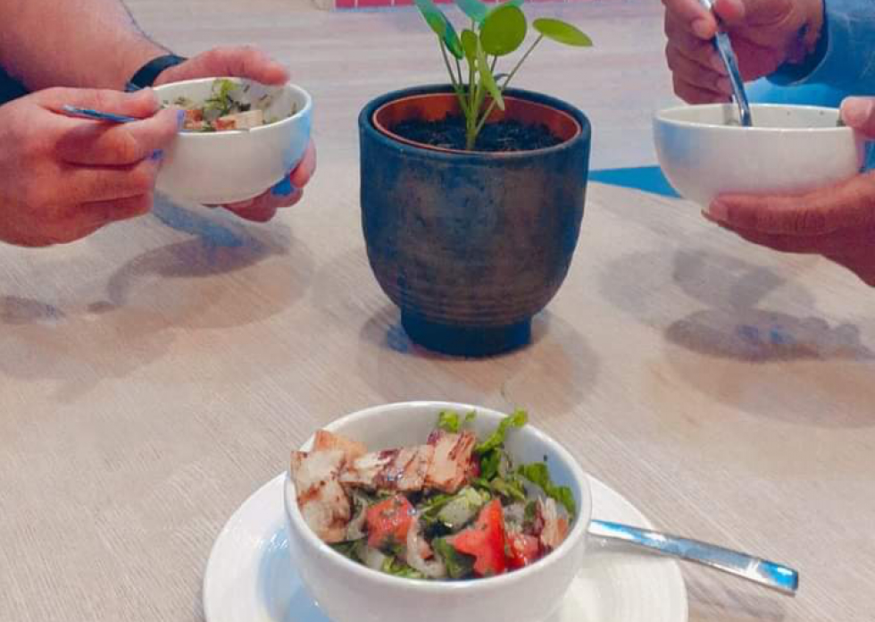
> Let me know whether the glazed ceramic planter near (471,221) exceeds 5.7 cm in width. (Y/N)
Y
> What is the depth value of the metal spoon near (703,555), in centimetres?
62.9 cm
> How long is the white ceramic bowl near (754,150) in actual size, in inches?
4.3 in
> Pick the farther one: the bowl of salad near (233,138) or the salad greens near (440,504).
the bowl of salad
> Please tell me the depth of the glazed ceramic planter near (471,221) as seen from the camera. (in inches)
29.8 in
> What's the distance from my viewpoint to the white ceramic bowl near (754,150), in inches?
30.5 in
